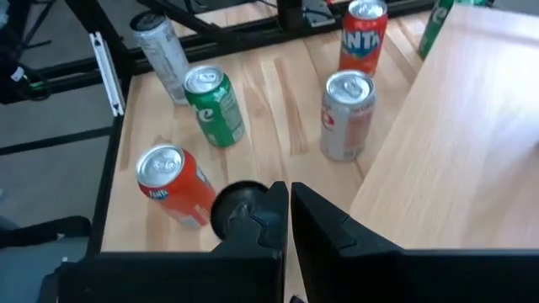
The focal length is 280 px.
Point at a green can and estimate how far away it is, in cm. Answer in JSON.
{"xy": [210, 95], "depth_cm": 35.0}
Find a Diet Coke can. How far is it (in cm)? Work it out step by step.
Pixel: (349, 101)
Edge pixels: (321, 110), (370, 120)
Apparent size = √((370 − 321)² + (120 − 110)²) = 50 px
Physical size ≈ 5.9 cm
Distance from the camera = focal length × physical size / apparent size = 280 × 5.9 / 50 = 33.0 cm
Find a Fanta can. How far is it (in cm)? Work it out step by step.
Pixel: (365, 18)
Edge pixels: (343, 31), (382, 39)
Apparent size = √((382 − 343)² + (39 − 31)²) = 40 px
Physical size ≈ 6.0 cm
Distance from the camera = focal length × physical size / apparent size = 280 × 6.0 / 40 = 42.0 cm
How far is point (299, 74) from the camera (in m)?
0.52
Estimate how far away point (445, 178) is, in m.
0.22
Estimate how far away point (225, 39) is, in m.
0.55
